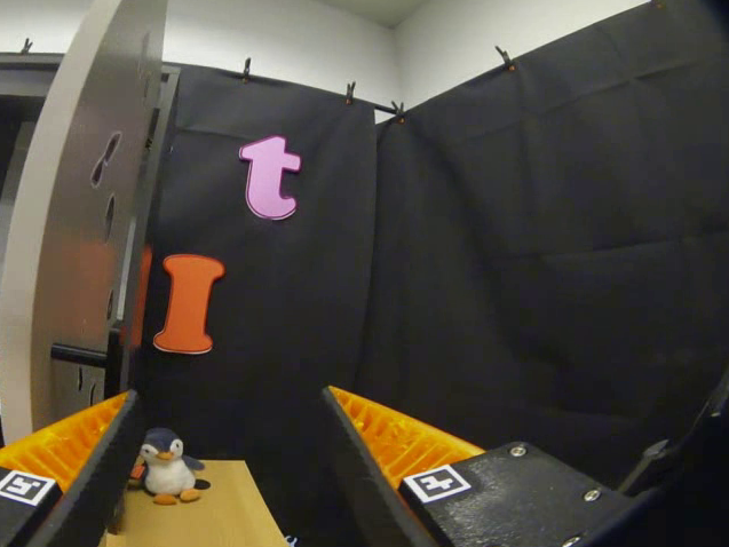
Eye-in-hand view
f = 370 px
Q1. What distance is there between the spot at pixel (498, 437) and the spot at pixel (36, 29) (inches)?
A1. 82.7 in.

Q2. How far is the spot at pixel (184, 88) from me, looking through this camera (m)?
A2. 0.840 m.

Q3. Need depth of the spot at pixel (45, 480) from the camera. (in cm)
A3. 5.3 cm.

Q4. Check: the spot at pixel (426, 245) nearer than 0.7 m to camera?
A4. No.

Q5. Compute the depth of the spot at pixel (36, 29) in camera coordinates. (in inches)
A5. 27.4 in.

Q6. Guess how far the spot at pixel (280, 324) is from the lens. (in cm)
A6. 99.1 cm.

